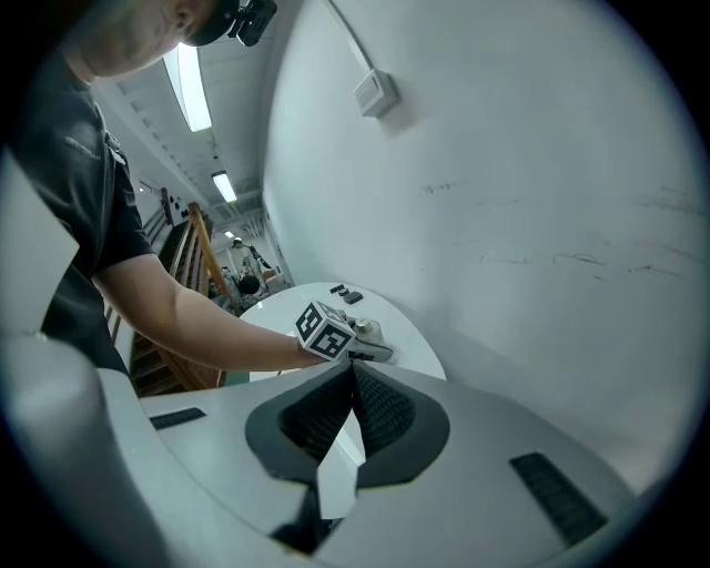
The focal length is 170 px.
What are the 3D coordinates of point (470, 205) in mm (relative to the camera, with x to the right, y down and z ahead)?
(213, -142, 260)

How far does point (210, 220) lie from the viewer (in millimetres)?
2909

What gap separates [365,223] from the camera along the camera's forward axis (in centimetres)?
56.5

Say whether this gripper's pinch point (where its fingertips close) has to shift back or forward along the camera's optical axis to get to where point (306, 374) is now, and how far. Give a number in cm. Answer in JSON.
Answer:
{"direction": "back", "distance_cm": 2.2}

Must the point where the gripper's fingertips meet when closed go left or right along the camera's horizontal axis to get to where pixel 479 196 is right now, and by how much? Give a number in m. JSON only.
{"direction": "right", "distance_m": 0.226}

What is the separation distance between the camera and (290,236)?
73.62 inches

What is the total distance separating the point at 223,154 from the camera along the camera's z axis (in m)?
1.59

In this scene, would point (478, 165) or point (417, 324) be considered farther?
point (417, 324)

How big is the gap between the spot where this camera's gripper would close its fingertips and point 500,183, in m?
0.34

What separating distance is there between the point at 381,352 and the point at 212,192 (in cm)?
383.5

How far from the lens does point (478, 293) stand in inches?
12.32

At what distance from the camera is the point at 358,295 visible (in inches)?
26.44

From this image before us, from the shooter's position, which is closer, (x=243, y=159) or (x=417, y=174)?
(x=417, y=174)

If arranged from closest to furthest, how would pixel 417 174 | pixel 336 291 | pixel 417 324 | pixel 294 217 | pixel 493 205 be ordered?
pixel 493 205 < pixel 417 174 < pixel 417 324 < pixel 336 291 < pixel 294 217

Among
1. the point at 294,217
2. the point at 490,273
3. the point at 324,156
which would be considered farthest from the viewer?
the point at 294,217

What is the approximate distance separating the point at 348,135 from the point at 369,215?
0.27 m

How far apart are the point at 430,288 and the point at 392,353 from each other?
0.661 feet

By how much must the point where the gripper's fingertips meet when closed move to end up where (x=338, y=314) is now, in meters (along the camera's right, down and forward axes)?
(-0.025, 0.008, 0.206)

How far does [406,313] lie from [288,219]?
155.6 cm

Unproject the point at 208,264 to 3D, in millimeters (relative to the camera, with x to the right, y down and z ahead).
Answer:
(-2473, -294, 2263)

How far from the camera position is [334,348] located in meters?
0.27

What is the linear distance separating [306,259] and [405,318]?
1.27 meters

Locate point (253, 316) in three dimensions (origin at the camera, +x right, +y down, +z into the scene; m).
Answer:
(-0.567, 0.192, 0.836)

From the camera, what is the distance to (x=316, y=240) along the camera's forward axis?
3.575 ft

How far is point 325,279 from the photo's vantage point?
1.26 m

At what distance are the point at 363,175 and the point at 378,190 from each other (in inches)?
3.21

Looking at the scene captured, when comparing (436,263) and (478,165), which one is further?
(436,263)
